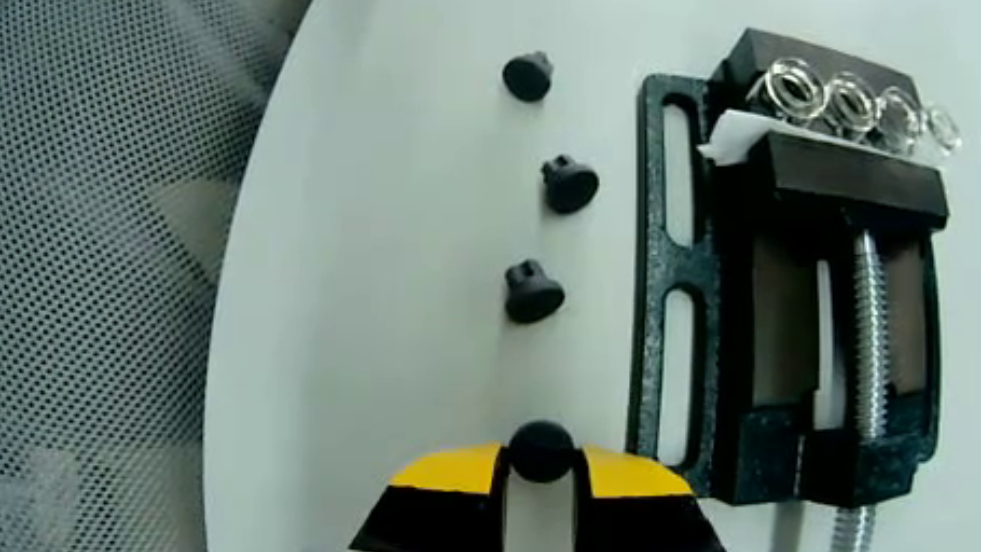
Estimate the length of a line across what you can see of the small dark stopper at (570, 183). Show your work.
Real size ~ 1.8 cm
Edges: (570, 158), (570, 212)
Size in pixels = 212 - 158 = 54 px
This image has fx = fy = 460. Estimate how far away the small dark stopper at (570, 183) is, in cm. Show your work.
Distance from the camera = focal length * real size / size in pixels = 460 * 1.8 / 54 = 15.3 cm
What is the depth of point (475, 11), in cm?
18.3
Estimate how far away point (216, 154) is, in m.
0.176
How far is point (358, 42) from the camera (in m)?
0.179
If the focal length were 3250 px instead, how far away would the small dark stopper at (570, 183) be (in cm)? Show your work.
Distance from the camera = focal length * real size / size in pixels = 3250 * 1.8 / 54 = 108.3 cm
